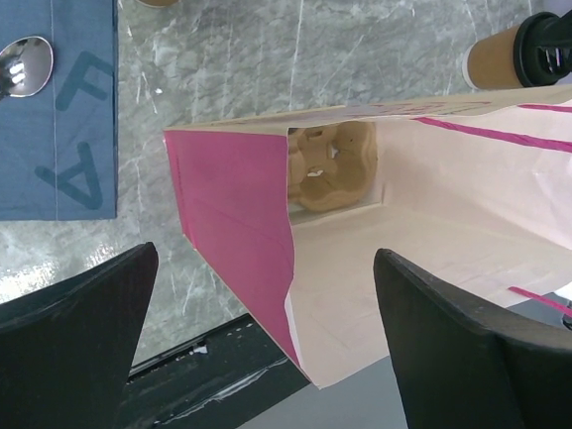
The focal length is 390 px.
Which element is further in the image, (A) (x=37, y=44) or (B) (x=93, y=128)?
(B) (x=93, y=128)

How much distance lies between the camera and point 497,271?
258mm

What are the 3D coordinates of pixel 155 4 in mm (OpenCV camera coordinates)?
(-117, -187, 338)

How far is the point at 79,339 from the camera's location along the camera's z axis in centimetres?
9.3

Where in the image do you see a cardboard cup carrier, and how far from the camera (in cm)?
(329,167), 45.5 cm

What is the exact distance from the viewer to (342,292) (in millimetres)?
246

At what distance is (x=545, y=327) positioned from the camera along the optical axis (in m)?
0.078

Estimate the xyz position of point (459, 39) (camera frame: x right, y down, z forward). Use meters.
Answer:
(0.233, -0.236, 0.518)

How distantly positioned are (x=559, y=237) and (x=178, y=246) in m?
0.323

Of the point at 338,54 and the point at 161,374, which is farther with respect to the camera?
the point at 338,54

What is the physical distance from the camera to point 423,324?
0.323 ft

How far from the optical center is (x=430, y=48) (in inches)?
19.61

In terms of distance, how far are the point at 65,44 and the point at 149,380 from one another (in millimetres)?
333

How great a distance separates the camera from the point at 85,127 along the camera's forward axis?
1.110 ft

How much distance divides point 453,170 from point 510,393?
296 mm

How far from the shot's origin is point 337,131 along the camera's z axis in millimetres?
439

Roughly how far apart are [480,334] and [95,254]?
363 millimetres

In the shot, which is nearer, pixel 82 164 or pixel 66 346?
pixel 66 346
